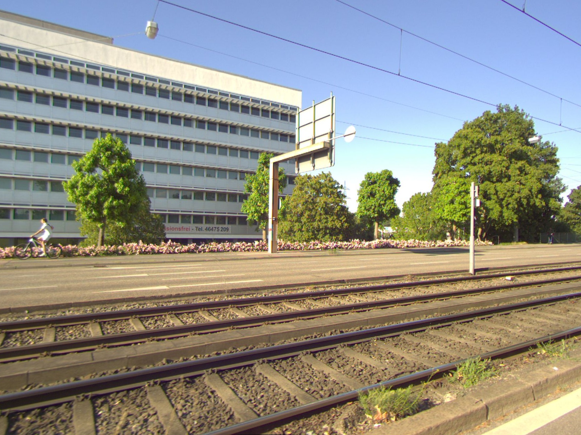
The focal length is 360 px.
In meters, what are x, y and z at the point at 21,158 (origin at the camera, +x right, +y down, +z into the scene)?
(-32.11, -6.72, 41.18)

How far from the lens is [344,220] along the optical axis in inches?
1710

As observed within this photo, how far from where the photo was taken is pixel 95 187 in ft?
62.0

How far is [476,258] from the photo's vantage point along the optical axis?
19.6m

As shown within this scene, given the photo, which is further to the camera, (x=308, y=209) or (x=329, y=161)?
(x=308, y=209)

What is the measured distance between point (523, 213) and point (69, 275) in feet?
147

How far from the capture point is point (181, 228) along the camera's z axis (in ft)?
168

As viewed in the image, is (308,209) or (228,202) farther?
(228,202)

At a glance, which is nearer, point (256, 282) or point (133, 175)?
point (256, 282)

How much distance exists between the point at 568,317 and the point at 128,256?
17057 millimetres

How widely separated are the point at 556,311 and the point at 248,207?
19.7m

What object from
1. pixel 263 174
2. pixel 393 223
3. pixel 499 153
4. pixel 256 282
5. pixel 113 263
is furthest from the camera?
pixel 393 223

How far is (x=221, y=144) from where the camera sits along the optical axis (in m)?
54.6

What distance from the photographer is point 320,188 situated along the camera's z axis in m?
43.8

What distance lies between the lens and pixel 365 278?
11330 mm

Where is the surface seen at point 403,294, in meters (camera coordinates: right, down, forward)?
(2.61, 1.72, 8.41)

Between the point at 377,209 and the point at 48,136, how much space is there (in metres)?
39.9

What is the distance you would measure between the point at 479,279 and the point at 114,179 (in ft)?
60.1

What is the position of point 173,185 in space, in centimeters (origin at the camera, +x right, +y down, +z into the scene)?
(-1652, -436, 4968)

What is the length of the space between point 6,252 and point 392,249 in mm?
23327

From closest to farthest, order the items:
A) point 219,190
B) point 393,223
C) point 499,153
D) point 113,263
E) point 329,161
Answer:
1. point 113,263
2. point 329,161
3. point 499,153
4. point 219,190
5. point 393,223

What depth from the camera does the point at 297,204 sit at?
4294 centimetres

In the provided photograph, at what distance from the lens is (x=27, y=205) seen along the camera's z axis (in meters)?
41.4
